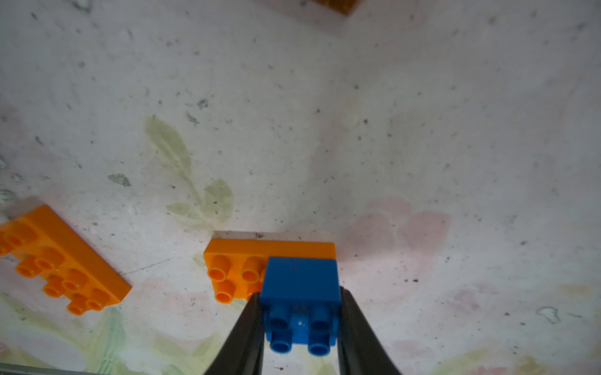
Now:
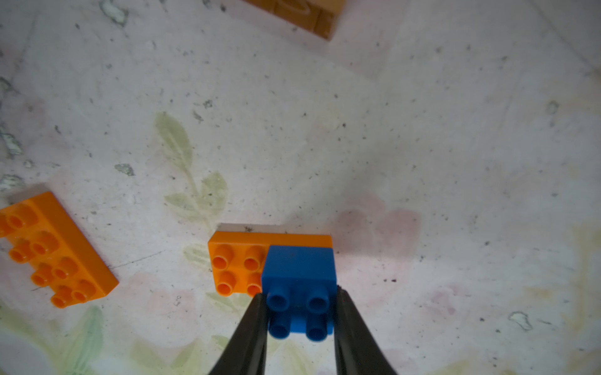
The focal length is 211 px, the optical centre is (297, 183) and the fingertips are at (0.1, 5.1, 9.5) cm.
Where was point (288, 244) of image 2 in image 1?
[288, 256]
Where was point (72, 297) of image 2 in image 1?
[86, 306]
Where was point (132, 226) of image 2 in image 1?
[136, 235]
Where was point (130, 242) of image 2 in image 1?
[138, 251]
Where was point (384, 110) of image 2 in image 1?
[416, 101]
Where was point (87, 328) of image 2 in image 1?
[109, 325]
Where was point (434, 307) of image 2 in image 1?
[456, 303]
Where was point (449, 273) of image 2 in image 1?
[477, 272]
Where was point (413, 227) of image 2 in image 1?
[441, 228]
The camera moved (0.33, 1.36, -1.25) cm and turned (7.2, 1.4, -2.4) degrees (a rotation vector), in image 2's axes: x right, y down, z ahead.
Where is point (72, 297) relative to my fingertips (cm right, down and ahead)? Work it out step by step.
Same point in image 1: (86, 306)
Lens distortion: small
With the camera's turn undone = (86, 306) rotated by (-7.2, -1.4, 2.4) degrees = (50, 338)
Disparity in y = 338 - 297 = 41 px
Pixels from centre = 338 - 183 = 155 px
Depth = (focal length · move down - pixels from centre · move ahead) / disparity = (211 · 1.36 - 155 · (-1.25)) / 41 = (286.96 - (-193.75)) / 41 = 480.71 / 41 = 11.7 cm
Right of the camera ≈ -12.6 cm
Down from the camera ≈ 6.0 cm
Offset = (right, down, depth) - fingertips = (-12.6, 6.0, 11.7) - (0.1, 5.1, 9.5) = (-12.7, 0.9, 2.2) cm
Would closing now pinch that exact spot? no
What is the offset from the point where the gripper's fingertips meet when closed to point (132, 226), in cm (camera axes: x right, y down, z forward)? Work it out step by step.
Same point in image 1: (136, 235)
Lens distortion: small
With the camera's turn undone = (136, 235) rotated by (-7.2, -1.4, 2.4) degrees = (118, 258)
Disparity in y = 258 - 226 = 32 px
Pixels from centre = 258 - 183 = 75 px
Depth = (focal length · move down - pixels from centre · move ahead) / disparity = (211 · 1.36 - 75 · (-1.25)) / 32 = (286.96 - (-93.75)) / 32 = 380.71 / 32 = 11.9 cm
Right of the camera ≈ -9.4 cm
Down from the camera ≈ 2.3 cm
Offset = (right, down, depth) - fingertips = (-9.4, 2.3, 11.9) - (0.1, 5.1, 9.5) = (-9.5, -2.8, 2.4) cm
Would closing now pinch that exact spot? no
